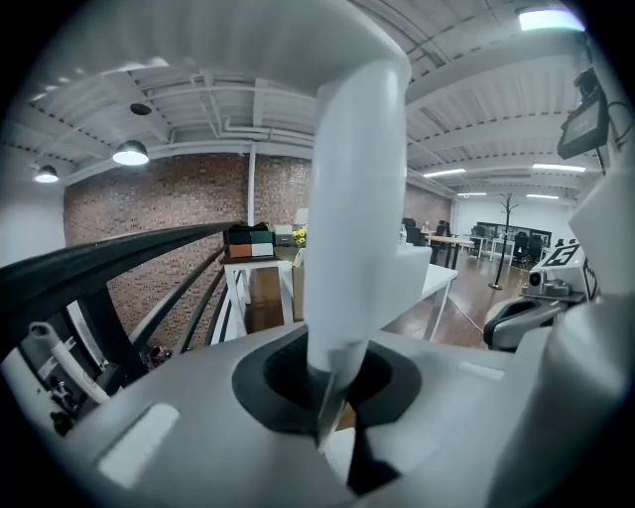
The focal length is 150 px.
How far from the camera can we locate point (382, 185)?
0.045 meters

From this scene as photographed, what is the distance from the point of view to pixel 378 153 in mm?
43

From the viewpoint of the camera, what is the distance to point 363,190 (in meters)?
0.045

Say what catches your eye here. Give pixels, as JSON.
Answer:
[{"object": "white dustpan handle", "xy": [346, 198]}]

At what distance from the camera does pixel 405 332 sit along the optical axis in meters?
1.508

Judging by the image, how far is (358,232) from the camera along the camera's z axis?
0.155ft

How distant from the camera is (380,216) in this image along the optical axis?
0.154 ft
